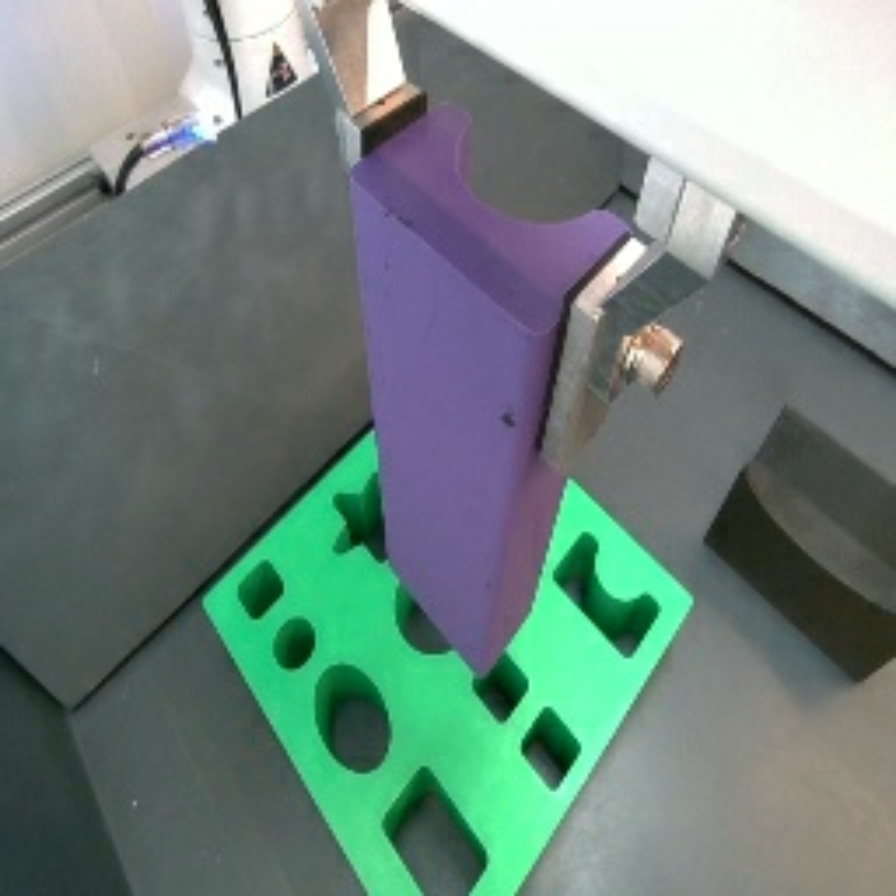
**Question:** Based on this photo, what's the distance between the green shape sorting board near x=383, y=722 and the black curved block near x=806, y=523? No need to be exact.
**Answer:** Approximately 336 mm.

